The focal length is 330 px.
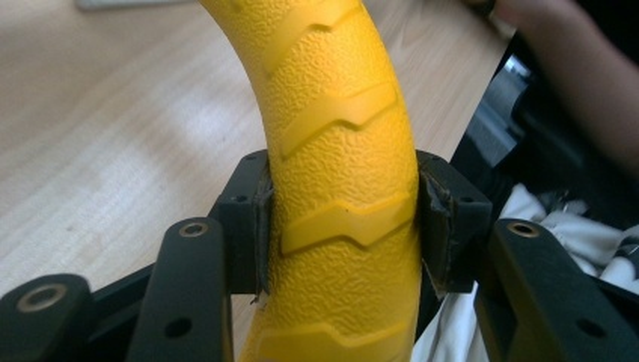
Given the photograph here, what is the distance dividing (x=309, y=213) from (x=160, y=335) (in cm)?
4.0

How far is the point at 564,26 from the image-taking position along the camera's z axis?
34.4cm

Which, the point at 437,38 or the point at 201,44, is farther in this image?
the point at 437,38

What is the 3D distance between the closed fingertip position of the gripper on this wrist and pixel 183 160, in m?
0.13

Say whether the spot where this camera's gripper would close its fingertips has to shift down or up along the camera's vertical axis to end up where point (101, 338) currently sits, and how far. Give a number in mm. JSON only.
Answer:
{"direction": "down", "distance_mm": 21}

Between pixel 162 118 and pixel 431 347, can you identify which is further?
pixel 431 347

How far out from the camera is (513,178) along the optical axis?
1.403 feet

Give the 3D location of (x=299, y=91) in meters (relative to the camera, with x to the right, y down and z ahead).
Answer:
(-0.005, -0.022, 0.078)

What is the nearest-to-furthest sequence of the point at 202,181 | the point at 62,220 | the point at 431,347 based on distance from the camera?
1. the point at 62,220
2. the point at 202,181
3. the point at 431,347

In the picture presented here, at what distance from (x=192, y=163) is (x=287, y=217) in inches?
5.73

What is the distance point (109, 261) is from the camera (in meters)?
0.17

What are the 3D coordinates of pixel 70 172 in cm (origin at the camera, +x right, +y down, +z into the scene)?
(-13.5, -0.5, 17.6)

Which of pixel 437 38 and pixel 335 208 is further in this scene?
pixel 437 38

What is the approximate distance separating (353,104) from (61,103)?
0.621 feet

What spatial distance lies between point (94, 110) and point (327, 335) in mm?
193

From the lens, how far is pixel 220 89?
22.7 cm

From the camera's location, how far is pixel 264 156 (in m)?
0.10

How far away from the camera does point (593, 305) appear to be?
0.05 m

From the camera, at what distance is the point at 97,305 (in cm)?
6.1

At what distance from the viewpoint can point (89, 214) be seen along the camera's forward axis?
17.4 cm

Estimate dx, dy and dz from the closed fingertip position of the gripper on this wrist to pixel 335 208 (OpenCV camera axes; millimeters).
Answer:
(-6, -1, -38)

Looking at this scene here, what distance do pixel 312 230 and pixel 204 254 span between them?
2.5 centimetres

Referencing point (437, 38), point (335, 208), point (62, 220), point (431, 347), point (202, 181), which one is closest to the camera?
point (335, 208)

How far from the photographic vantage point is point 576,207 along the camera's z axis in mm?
393

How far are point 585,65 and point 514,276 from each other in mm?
412

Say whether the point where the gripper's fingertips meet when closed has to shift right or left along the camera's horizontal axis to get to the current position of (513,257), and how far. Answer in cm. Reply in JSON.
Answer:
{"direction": "right", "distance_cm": 2.8}

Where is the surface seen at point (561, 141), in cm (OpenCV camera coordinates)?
(28.9, -4.8, 38.8)
